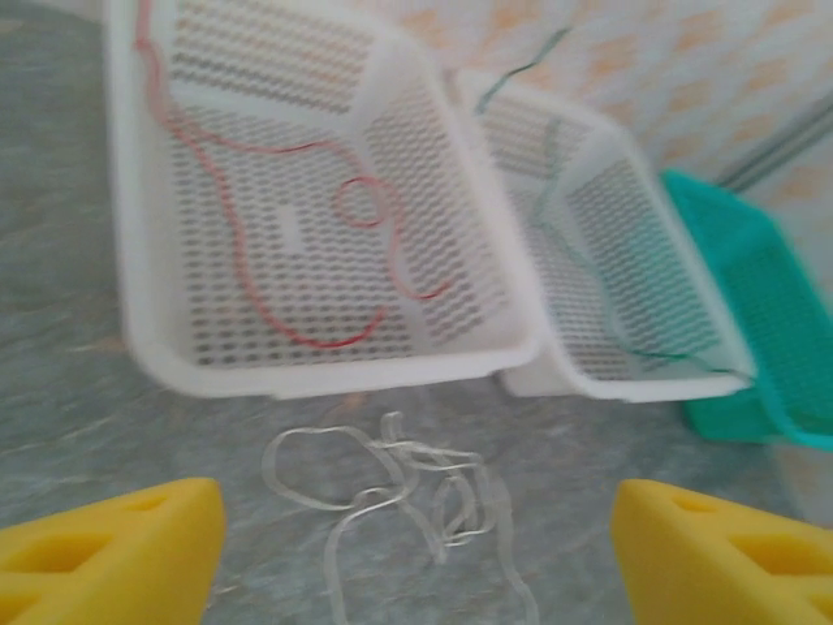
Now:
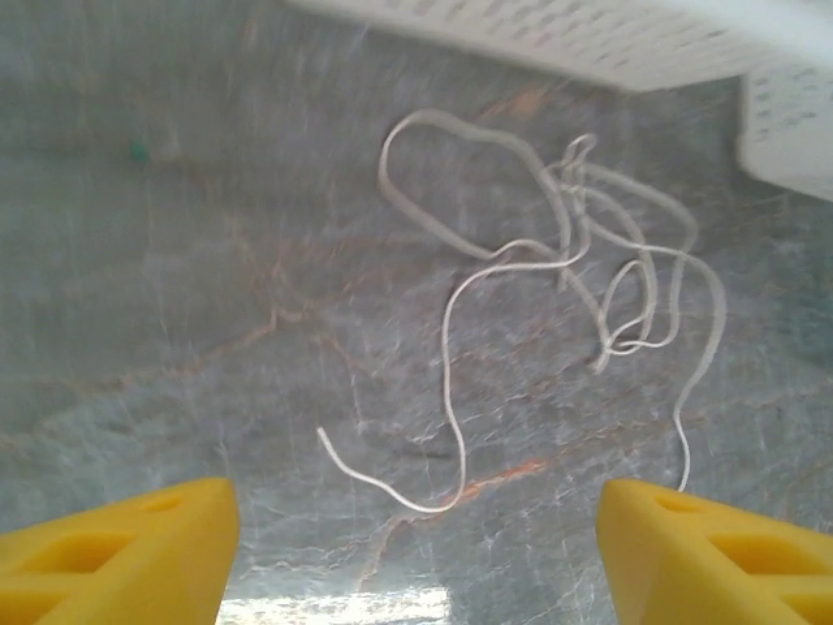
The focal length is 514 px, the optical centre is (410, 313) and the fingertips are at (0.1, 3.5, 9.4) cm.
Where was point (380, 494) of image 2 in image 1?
out of view
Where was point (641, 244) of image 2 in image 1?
[451, 465]
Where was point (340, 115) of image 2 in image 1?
[235, 448]
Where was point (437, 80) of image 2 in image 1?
[293, 407]
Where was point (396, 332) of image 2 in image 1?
[298, 578]
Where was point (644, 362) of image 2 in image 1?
[477, 545]
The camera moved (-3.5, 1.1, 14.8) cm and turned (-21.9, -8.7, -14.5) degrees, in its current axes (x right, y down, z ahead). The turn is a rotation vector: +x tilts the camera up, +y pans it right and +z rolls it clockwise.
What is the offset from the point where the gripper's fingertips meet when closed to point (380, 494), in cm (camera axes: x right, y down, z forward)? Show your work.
Match in image 1: out of view, so can't triangulate
Depth by eye ≈ 20.0 cm
Right of the camera = (x - centre x) * depth / focal length = (380 - 410) * 20.0 / 514 = -1.2 cm
Down from the camera = (y - centre y) * depth / focal length = (494 - 313) * 20.0 / 514 = 7.0 cm
From the fingertips = (right, down, depth) - fingertips = (-1.2, 7.0, 20.0) - (0.1, 3.5, 9.4) = (-1.3, 3.5, 10.6) cm
Would the fingertips close on that exact spot? no
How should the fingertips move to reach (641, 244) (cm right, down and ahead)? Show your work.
Match in image 1: (451, 465)
Lens distortion: small
Corrected for the turn = (451, 465) rotated by (21.9, 8.7, 14.5) degrees = (514, 282)
Shift in x = 514 - 641 = -127 px
Pixels from centre = 514 - 410 = 104 px
Depth = (focal length * move right - pixels from centre * move ahead) / shift = (514 * (-3.5) - 104 * 14.8) / (-127) = (-1799 - 1539.2) / (-127) = -3338.2 / (-127) = 26.3 cm
Right of the camera = (x - centre x) * depth / focal length = (641 - 410) * 26.3 / 514 = 11.8 cm
Down from the camera = (y - centre y) * depth / focal length = (244 - 313) * 26.3 / 514 = -3.5 cm
From the fingertips = (right, down, depth) - fingertips = (11.8, -3.5, 26.3) - (0.1, 3.5, 9.4) = (11.7, -7.0, 16.9) cm
Would the fingertips close on that exact spot? no
